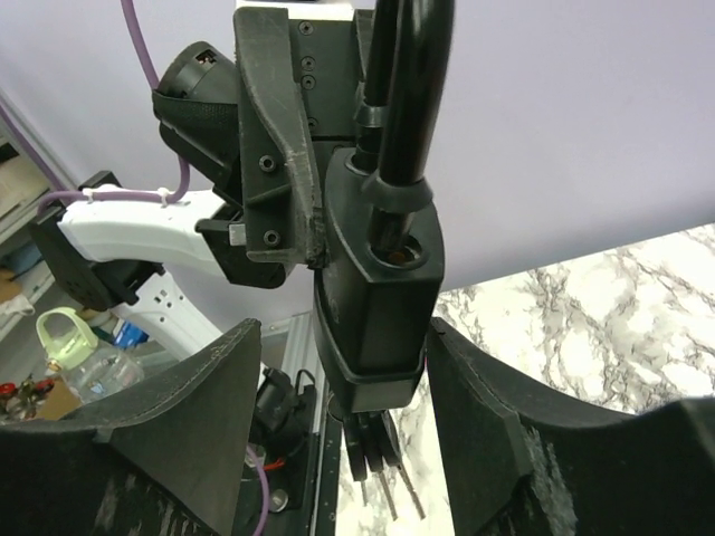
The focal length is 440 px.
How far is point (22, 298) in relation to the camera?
207.7 centimetres

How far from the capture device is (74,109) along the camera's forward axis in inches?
24.92

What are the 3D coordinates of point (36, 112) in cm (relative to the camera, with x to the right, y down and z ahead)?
(-47.5, -23.2, 63.5)

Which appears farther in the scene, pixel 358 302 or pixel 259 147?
pixel 259 147

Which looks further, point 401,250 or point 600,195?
point 600,195

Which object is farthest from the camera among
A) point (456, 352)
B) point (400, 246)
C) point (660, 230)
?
point (660, 230)

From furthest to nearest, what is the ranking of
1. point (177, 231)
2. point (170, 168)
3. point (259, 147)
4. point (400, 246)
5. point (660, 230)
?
1. point (660, 230)
2. point (170, 168)
3. point (177, 231)
4. point (259, 147)
5. point (400, 246)

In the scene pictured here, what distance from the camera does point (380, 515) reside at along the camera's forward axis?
1.761 ft

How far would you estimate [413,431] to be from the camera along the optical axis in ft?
1.990

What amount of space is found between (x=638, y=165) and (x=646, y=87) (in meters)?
0.121

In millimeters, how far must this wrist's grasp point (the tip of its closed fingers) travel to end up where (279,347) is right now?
724

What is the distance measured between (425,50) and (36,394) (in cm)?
228.8

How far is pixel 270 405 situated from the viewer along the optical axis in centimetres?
58.0

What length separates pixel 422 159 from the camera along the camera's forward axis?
76 millimetres

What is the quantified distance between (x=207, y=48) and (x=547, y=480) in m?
0.279

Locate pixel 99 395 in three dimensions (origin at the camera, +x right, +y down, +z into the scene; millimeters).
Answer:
(-510, 245, 850)

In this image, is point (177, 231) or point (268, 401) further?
point (268, 401)

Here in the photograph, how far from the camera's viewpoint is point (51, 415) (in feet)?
5.441

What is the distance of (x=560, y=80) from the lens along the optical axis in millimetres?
607

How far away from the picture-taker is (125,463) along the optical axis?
0.062 metres

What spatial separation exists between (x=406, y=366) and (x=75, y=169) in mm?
768

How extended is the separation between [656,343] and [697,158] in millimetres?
314

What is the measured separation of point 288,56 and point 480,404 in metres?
0.145

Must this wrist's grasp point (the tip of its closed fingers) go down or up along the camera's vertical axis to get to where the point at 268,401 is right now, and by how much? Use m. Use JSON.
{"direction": "down", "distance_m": 0.154}

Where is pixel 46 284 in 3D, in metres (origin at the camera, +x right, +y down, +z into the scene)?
(-1.528, 0.067, 2.109)

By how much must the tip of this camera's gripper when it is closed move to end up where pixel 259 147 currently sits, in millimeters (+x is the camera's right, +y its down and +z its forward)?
(-35, -69, 28)

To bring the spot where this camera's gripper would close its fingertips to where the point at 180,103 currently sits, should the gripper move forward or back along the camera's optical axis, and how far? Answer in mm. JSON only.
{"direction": "forward", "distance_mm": 97}
